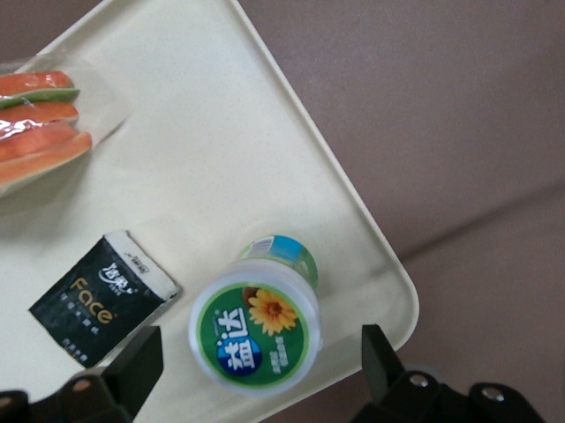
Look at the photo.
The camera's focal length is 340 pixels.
depth of the green gum at column 257, row 332 (inches) ... 5.3
more distant: point column 316, row 336 or the cream tray at column 222, row 159 ... cream tray at column 222, row 159
distance between point column 19, row 159 and the cream tray at column 222, row 159 (inches) ... 4.1
straight-line distance point column 246, row 14 to the green gum at column 257, row 332 (inches) ... 7.0
